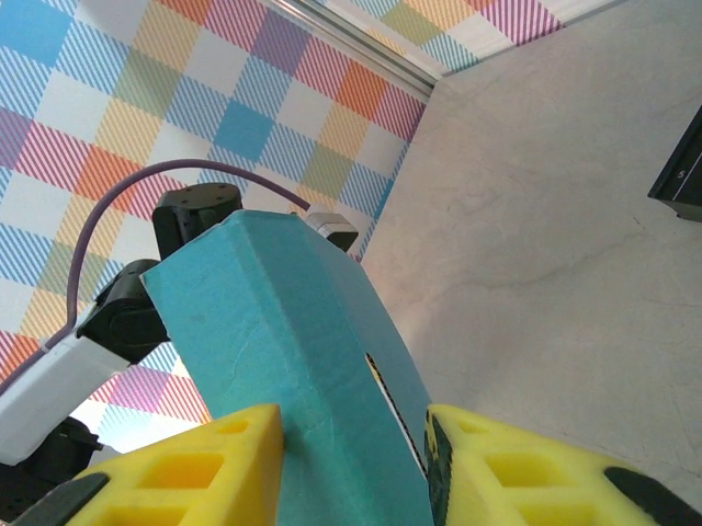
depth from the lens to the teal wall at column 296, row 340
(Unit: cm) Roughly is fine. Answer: Depth: 10 cm.
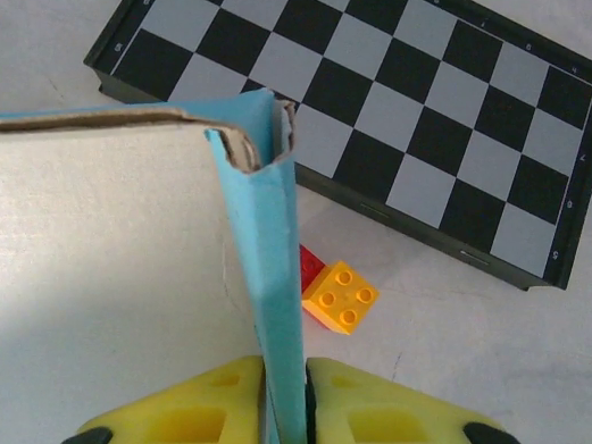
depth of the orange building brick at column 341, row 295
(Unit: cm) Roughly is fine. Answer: Depth: 26 cm.
